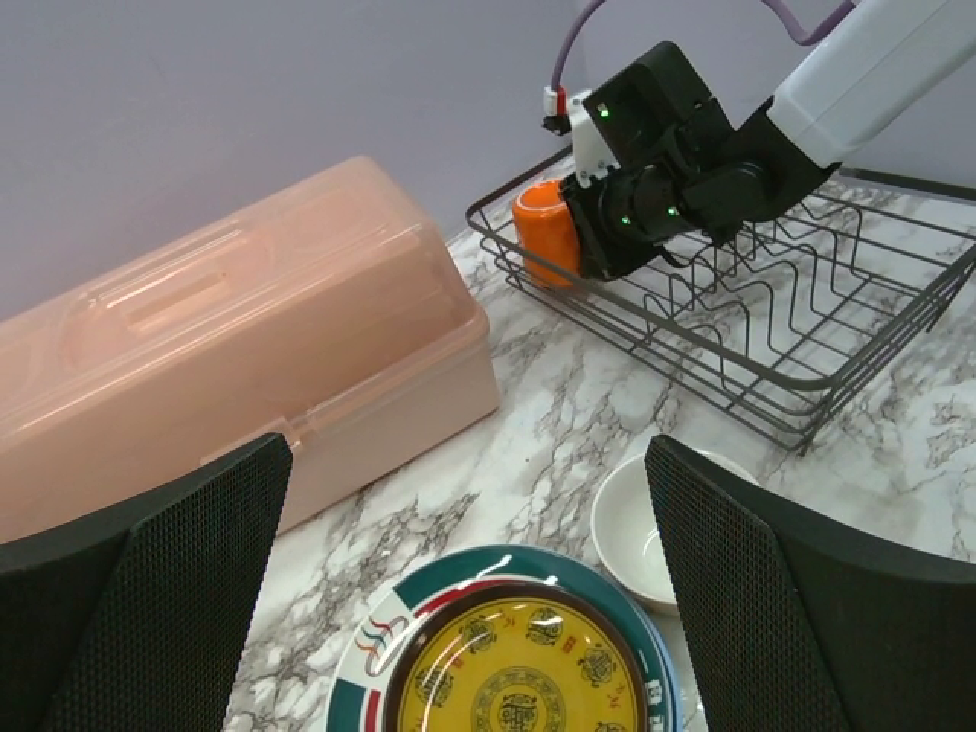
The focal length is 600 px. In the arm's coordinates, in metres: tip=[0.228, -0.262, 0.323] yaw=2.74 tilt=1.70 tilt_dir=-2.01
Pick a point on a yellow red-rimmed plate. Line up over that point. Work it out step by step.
Yellow red-rimmed plate: at (526, 685)
Spot straight below the gripper: below the image
Offset right in the image ≈ -0.045 m
Offset up in the image ≈ 0.039 m
Image right, in the arm's axes = (cos(yaw), sin(yaw)) = (cos(2.74), sin(2.74)) = (-0.920, 0.391)
Image up, in the arm's axes = (-sin(yaw), cos(yaw)) = (-0.391, -0.920)
Move = offset right * image right + offset up * image up = -0.045 * (-0.920, 0.391) + 0.039 * (-0.391, -0.920) = (0.026, -0.053) m
Goal = tip + move = (0.228, -0.262) + (0.026, -0.053) = (0.254, -0.315) m
Length of the move = sqrt(0.026^2 + (-0.053)^2) = 0.059 m
Lined up before the move (within 0.02 m)? 0.059 >= 0.02, so no
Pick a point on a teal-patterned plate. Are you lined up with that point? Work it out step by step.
Teal-patterned plate: at (360, 680)
Spot straight below the gripper: below the image
Offset right in the image ≈ -0.145 m
Offset up in the image ≈ 0.044 m
Image right, in the arm's axes = (cos(yaw), sin(yaw)) = (cos(2.74), sin(2.74)) = (-0.920, 0.391)
Image up, in the arm's axes = (-sin(yaw), cos(yaw)) = (-0.391, -0.920)
Move = offset right * image right + offset up * image up = -0.145 * (-0.920, 0.391) + 0.044 * (-0.391, -0.920) = (0.116, -0.097) m
Goal = tip + move = (0.228, -0.262) + (0.116, -0.097) = (0.344, -0.359) m
Length of the move = sqrt(0.116^2 + (-0.097)^2) = 0.151 m
Lined up (within 0.02 m)? 0.151 >= 0.02, so no
